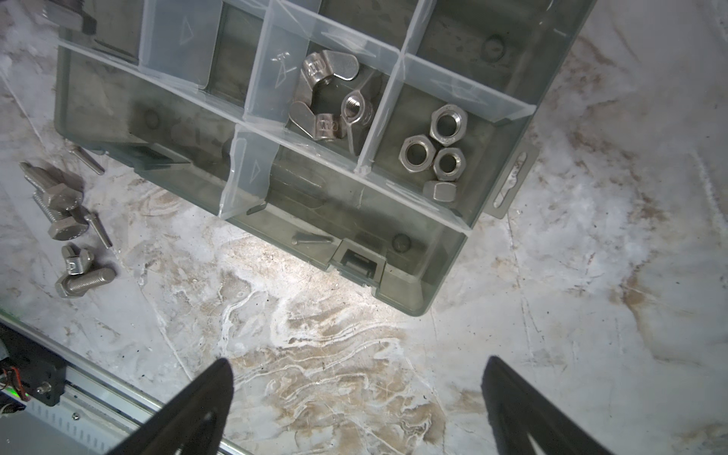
how far sideways is the thin screw at pixel (89, 217) from the tool tip
Reply in plain English. Roughly 26.7 centimetres to the left for the thin screw at pixel (89, 217).
how far sideways is the threaded silver screw at pixel (99, 277) from the tool tip
Reply in plain English. Roughly 26.2 centimetres to the left for the threaded silver screw at pixel (99, 277).
10 centimetres forward along the gripper axis — would that still leave it short of the threaded silver screw at pixel (99, 277)? (yes/no) Yes
Robot, how far forward along the approach axis is the thin screw at pixel (89, 217) from your fingertips? Tell me briefly. Approximately 17.3 centimetres.
